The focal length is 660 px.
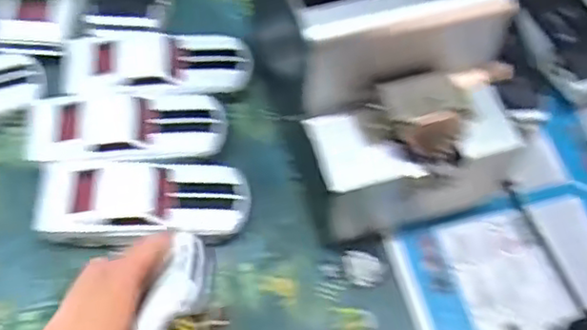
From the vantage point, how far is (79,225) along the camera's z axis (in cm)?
42.3

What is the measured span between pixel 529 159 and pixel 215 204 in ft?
0.75

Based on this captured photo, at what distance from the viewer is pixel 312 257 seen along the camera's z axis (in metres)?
0.45

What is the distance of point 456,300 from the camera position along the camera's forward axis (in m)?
0.43

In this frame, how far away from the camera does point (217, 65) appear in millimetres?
499

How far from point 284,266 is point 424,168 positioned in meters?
0.12

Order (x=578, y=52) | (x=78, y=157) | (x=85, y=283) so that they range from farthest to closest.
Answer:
(x=578, y=52)
(x=78, y=157)
(x=85, y=283)

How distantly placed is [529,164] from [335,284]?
169mm

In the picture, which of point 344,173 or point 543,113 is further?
point 543,113

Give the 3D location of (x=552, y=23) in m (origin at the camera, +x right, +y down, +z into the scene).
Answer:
(0.202, -0.111, 0.524)

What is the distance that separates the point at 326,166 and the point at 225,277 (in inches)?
4.27

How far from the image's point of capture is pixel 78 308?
311 mm

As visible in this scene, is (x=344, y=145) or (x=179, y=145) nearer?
(x=344, y=145)

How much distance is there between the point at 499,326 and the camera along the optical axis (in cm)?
42.6

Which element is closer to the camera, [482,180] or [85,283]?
[85,283]

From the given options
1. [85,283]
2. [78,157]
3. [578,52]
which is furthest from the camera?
[578,52]

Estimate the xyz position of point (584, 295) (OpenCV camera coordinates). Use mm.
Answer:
(190, 85, 433)

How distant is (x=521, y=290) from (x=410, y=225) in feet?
0.28

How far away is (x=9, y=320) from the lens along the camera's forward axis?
1.367 feet

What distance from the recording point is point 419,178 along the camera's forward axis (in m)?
0.39

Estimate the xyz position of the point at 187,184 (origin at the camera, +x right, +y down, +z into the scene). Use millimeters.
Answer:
(-71, 14, 444)

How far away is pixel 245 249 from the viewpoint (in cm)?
44.6

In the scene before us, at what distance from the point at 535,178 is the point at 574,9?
14.6 centimetres
